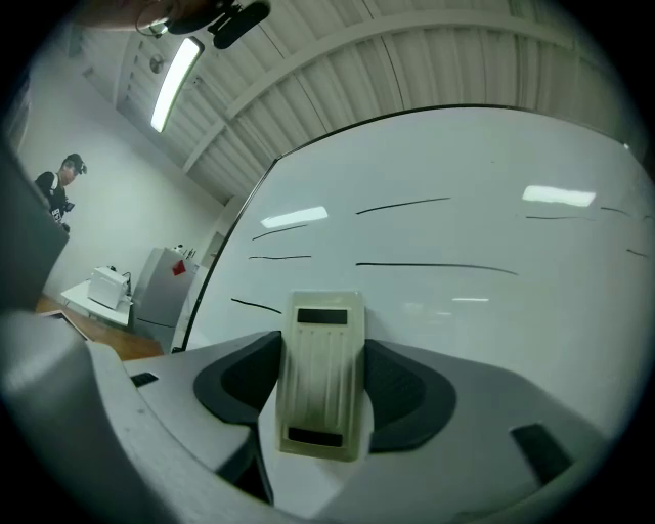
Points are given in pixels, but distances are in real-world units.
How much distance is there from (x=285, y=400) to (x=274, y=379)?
16 millimetres

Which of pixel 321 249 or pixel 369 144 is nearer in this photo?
pixel 321 249

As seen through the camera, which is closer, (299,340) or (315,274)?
(299,340)

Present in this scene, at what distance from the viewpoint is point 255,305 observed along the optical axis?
0.17 m

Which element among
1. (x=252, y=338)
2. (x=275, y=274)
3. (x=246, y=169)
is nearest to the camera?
(x=252, y=338)

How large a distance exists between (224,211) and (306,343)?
2912 mm

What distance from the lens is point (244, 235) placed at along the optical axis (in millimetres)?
270

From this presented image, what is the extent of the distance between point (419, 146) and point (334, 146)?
0.589ft

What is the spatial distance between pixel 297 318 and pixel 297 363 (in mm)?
28

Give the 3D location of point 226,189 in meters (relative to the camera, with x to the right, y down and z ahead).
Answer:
(-1.705, -1.191, 2.205)

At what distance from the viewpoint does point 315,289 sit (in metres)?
0.14

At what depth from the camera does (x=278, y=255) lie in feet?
0.64

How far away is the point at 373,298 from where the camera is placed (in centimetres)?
11.7

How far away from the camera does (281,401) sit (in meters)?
0.07

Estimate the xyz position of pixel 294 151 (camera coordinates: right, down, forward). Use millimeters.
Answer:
(-97, -313, 388)

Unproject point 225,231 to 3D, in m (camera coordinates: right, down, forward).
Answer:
(-1.688, -0.473, 2.266)

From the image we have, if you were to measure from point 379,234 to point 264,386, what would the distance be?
148mm

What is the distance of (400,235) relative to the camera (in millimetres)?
130

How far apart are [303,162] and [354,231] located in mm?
261

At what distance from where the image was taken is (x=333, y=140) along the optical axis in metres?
0.31

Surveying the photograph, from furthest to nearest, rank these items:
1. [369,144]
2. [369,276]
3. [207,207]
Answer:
1. [207,207]
2. [369,144]
3. [369,276]

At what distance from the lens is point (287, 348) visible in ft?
0.29

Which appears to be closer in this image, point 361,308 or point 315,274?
point 361,308
